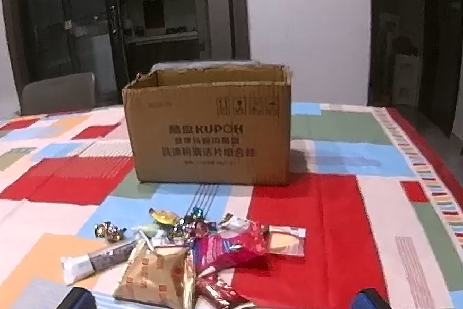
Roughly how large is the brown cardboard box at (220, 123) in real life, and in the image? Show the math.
Physical size ≈ 22.7 cm
Opposite edges: (127, 123), (290, 123)
Size in the image = 290 - 127 = 163 px
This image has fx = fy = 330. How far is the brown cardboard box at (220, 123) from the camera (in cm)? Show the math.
Distance from the camera = focal length · physical size / size in the image = 330 · 22.7 / 163 = 46.0 cm
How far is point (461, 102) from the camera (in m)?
2.148
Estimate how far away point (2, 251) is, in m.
0.373
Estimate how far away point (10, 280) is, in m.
0.324
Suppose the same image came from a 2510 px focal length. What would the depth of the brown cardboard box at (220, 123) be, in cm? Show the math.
Distance from the camera = focal length · physical size / size in the image = 2510 · 22.7 / 163 = 349.6 cm
